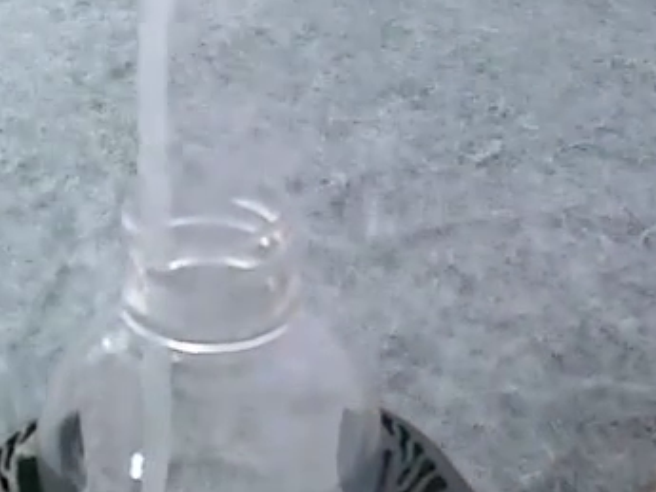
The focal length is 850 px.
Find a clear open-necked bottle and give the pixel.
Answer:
[200,382]

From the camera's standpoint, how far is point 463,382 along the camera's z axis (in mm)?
240

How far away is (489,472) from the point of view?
225 mm

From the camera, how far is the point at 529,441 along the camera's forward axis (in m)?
0.232

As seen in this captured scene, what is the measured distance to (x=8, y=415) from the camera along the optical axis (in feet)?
0.713

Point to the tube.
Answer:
[160,37]

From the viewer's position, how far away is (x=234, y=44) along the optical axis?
0.313 metres

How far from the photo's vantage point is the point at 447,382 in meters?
0.240

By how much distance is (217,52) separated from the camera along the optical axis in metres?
0.310

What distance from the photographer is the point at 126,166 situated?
271mm
